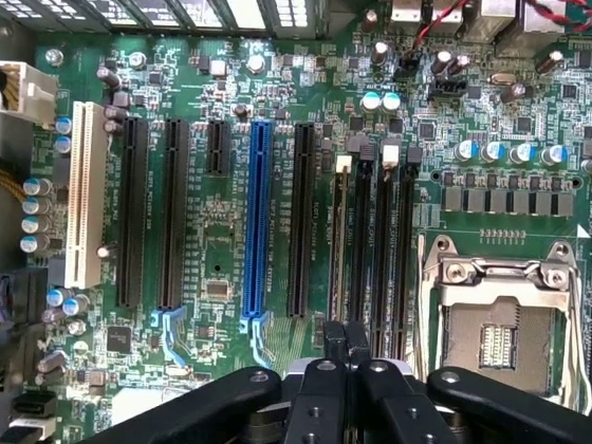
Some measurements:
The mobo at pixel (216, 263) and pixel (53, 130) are 10.4 cm apart.
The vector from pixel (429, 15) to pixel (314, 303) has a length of 14.5 cm.
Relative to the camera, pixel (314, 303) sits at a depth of 20.0 cm.
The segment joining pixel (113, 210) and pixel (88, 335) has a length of 6.3 cm.
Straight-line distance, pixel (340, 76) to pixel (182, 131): 7.9 cm.
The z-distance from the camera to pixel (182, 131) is 19.4 cm.
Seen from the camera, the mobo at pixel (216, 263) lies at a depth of 20.3 cm.
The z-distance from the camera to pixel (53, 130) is 20.6 cm.
